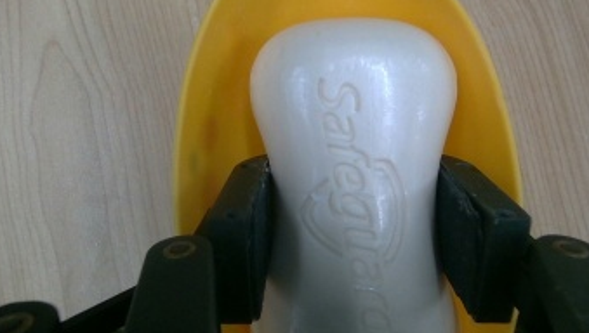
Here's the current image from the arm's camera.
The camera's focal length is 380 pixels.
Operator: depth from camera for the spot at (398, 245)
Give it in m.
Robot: 0.081m
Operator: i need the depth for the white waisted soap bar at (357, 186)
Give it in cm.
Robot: 8.1cm
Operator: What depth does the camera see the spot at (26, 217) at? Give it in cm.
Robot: 14.0cm
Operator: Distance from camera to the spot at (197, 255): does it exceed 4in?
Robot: no
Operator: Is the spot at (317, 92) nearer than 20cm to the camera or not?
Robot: yes
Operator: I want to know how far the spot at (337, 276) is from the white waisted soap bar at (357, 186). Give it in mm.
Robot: 20mm
